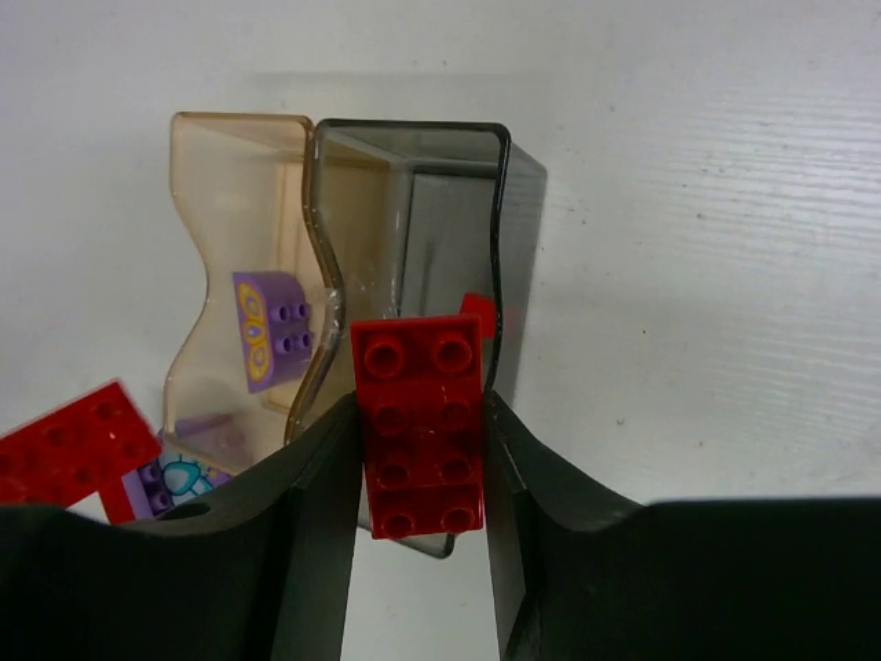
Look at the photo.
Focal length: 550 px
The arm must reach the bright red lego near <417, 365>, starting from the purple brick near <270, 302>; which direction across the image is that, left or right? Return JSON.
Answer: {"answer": "right"}
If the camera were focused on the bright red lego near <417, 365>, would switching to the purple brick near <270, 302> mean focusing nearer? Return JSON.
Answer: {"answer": "no"}
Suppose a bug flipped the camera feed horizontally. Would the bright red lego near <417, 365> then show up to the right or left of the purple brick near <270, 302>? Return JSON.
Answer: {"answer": "left"}
